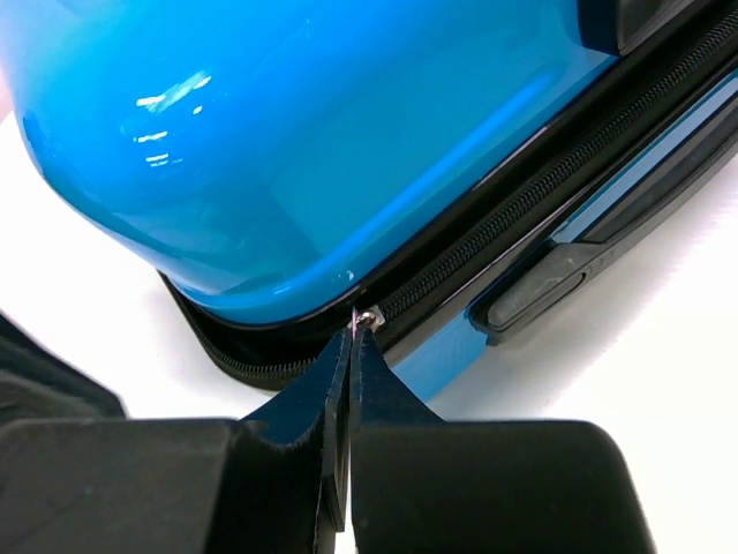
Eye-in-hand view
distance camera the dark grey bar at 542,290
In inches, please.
About 7.3 inches.

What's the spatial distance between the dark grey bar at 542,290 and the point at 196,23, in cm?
roughly 15.2 centimeters

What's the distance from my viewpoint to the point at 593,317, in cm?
The point at 593,317 sits about 24.7 centimeters away.

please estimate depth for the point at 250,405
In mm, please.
It's 299 millimeters away.

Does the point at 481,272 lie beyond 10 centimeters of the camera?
Yep.

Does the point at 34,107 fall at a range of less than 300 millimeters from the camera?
Yep.

